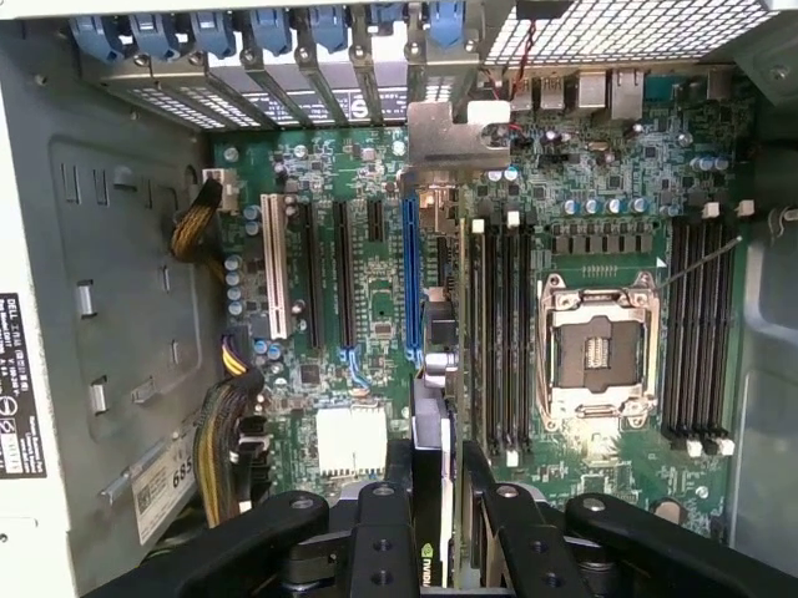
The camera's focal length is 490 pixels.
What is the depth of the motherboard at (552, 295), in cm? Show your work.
Real span ~ 31.8 cm
Endpoints: (226, 272), (740, 309)
Apparent span = sqrt((740 - 226)**2 + (309 - 272)**2) = 515 px
Distance = focal length * real span / apparent span = 490 * 31.8 / 515 = 30.3 cm
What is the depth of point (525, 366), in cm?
30.9
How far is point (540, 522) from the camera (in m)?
0.099
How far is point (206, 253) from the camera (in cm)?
28.3
